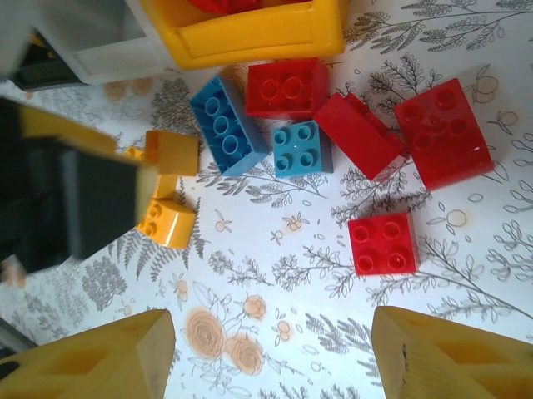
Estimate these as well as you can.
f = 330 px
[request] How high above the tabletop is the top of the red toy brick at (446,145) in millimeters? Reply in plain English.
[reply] The top of the red toy brick at (446,145) is 24 millimeters above the tabletop.
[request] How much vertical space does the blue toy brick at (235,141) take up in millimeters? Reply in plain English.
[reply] As it sits, the blue toy brick at (235,141) is 24 millimeters tall.
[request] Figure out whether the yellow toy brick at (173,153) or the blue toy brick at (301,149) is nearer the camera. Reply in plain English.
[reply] Between the blue toy brick at (301,149) and the yellow toy brick at (173,153), the lens is nearest to the blue toy brick.
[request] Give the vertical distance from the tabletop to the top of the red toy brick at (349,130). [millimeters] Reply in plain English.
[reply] Measured up from the tabletop, the highest point of the red toy brick at (349,130) is at 31 millimeters.
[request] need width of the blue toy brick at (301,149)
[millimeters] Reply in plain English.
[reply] The blue toy brick at (301,149) is roughly 34 millimeters across.
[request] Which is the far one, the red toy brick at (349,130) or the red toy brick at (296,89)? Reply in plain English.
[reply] Checking the red toy brick at (349,130) against the red toy brick at (296,89), the farther from the camera turns out to be the red toy brick at (296,89).
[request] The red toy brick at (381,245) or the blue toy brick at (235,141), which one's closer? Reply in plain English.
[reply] Looking at the blue toy brick at (235,141) and the red toy brick at (381,245), the camera sits closer to the red toy brick.
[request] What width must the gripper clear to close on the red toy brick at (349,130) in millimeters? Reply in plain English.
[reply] The red toy brick at (349,130) measures 18 millimeters across.
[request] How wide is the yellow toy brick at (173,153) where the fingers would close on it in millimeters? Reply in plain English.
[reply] A gripper closing on the yellow toy brick at (173,153) needs an opening of about 40 millimeters.
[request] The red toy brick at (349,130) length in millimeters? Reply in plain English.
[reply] Measured end to end, the red toy brick at (349,130) is approximately 46 millimeters.
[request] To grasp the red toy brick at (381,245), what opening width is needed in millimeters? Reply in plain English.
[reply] Side to side, the width of the red toy brick at (381,245) is about 32 millimeters.
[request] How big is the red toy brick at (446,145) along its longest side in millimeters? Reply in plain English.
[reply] At its longest, the red toy brick at (446,145) measures roughly 47 millimeters.
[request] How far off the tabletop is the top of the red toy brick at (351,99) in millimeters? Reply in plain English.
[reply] Measured up from the tabletop, the highest point of the red toy brick at (351,99) is at 28 millimeters.
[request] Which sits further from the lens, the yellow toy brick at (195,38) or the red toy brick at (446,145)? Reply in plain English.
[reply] Between the red toy brick at (446,145) and the yellow toy brick at (195,38), the greater distance from the camera belongs to the yellow toy brick.
